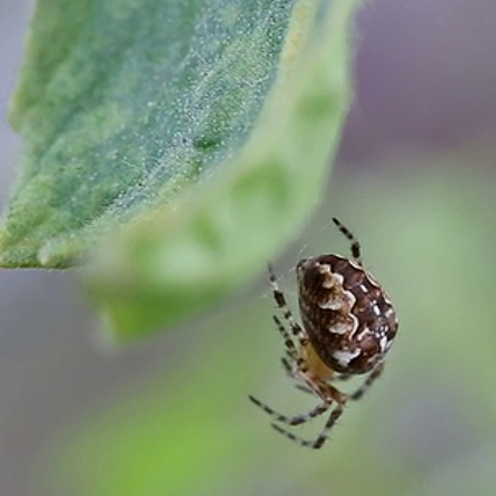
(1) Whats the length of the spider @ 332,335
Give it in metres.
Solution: 0.018 m
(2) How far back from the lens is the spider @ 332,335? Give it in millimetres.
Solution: 166 mm
